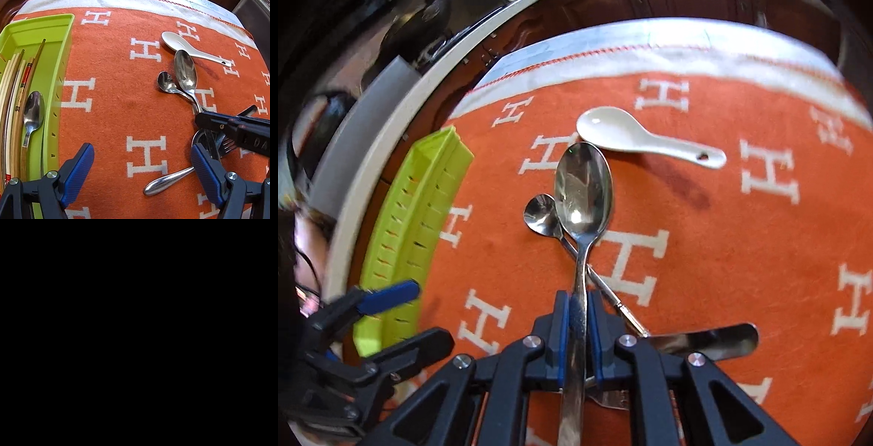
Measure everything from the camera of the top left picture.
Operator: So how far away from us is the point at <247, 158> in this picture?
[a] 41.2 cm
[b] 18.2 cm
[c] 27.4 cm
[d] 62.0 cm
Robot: [b] 18.2 cm
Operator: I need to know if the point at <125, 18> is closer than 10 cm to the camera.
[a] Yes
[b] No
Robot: [b] No
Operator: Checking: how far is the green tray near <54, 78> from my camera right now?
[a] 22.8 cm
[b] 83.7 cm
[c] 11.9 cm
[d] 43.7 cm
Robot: [c] 11.9 cm
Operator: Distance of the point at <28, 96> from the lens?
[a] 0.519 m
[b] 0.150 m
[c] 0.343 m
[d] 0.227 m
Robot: [b] 0.150 m
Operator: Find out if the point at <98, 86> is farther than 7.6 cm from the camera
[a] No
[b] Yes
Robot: [b] Yes
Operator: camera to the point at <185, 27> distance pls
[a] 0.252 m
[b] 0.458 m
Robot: [a] 0.252 m
